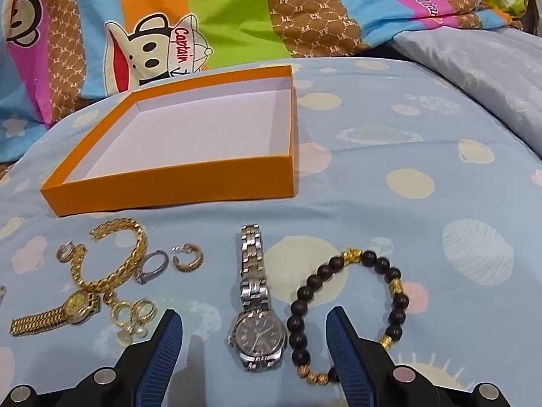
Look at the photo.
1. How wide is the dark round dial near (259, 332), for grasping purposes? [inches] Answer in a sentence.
In reality, the dark round dial near (259, 332) is 0.9 inches wide.
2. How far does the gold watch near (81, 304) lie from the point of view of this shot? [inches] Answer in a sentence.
In camera coordinates, the gold watch near (81, 304) has a depth of 6.4 inches.
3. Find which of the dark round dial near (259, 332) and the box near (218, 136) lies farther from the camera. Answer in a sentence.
As for the dark round dial near (259, 332) and the box near (218, 136), the farther away is the box.
